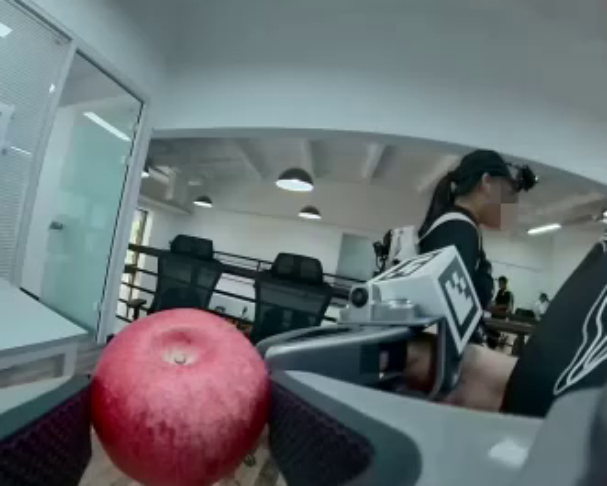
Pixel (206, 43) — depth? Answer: 2.29 m.
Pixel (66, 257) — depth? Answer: 1.88 m.
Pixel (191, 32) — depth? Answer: 2.32 m.
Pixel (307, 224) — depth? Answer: 5.85 m.
